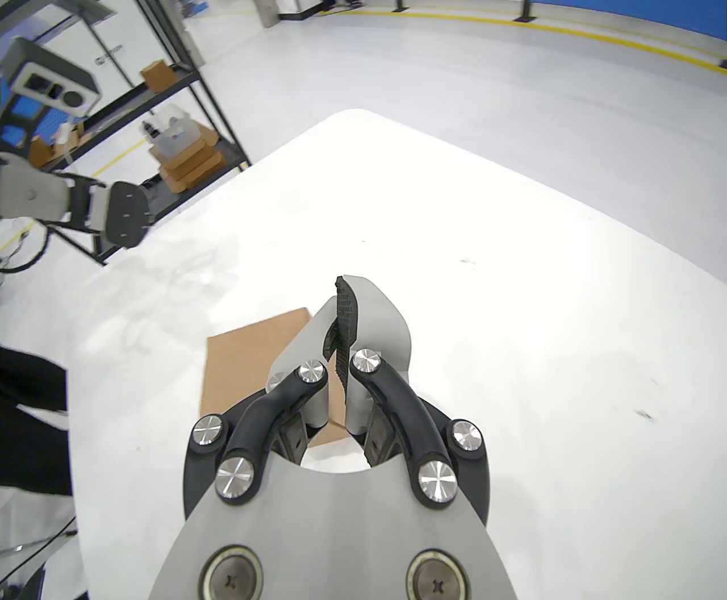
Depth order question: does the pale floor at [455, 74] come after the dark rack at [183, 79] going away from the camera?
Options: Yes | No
Yes
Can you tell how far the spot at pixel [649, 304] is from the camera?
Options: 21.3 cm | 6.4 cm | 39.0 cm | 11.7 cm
21.3 cm
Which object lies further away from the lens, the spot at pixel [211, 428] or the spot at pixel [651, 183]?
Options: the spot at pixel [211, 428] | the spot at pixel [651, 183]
the spot at pixel [651, 183]
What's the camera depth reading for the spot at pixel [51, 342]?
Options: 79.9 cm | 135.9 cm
135.9 cm
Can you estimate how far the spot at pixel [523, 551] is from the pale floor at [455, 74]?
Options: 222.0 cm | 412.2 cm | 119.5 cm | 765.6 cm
222.0 cm
